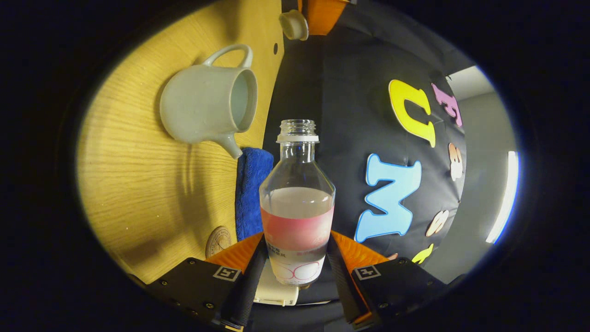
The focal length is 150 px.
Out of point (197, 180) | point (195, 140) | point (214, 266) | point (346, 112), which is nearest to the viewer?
point (214, 266)

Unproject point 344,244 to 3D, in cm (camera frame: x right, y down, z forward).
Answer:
(4.1, 7.2, 10.6)

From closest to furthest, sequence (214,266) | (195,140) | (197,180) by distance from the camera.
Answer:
(214,266)
(195,140)
(197,180)

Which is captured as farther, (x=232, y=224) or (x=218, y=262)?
(x=232, y=224)

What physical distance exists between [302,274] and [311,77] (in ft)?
2.018

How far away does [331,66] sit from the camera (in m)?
0.422

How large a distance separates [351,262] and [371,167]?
1.515 feet

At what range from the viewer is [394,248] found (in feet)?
1.686

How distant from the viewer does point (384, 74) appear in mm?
424

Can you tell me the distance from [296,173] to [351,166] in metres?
0.417

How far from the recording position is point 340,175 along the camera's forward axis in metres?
0.471

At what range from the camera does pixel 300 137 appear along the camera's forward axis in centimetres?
9.5

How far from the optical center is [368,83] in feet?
1.446

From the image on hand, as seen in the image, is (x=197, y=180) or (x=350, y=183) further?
(x=350, y=183)

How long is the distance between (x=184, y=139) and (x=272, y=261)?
0.488 ft

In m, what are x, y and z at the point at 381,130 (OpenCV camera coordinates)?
(0.318, -0.165, 0.460)

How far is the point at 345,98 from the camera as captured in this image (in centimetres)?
46.1

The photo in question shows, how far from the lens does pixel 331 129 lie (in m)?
0.463

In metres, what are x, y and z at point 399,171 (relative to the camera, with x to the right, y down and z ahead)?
(0.412, 0.006, 0.475)

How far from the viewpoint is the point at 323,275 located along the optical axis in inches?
20.24

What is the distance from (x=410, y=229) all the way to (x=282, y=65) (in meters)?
1.019

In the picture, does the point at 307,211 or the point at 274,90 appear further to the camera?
the point at 274,90

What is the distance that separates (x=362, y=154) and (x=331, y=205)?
0.433 metres
